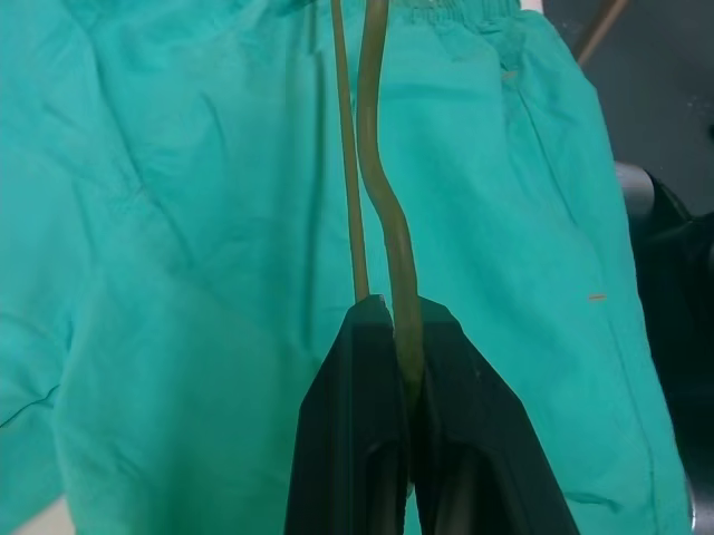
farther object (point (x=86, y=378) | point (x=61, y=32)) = point (x=61, y=32)
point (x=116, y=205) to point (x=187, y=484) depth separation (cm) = 3.4
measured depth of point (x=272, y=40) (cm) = 22.3
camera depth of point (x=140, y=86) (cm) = 20.9
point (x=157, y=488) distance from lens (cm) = 14.2
